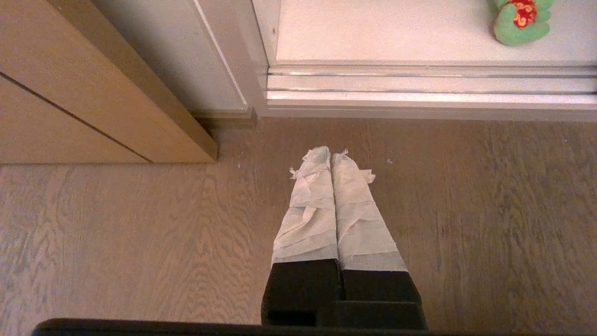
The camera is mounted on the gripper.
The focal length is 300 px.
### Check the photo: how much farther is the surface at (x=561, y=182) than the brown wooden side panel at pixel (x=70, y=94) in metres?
0.239 metres.

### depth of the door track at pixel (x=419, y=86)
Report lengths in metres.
0.660 metres.

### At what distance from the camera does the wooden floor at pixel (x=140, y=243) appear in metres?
0.669 metres.

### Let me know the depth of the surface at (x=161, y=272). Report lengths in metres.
0.649 metres.

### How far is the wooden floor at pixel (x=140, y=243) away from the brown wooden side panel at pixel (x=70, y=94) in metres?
0.370 metres.

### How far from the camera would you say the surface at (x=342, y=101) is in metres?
0.671 metres.

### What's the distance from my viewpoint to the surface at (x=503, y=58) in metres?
0.657 metres.

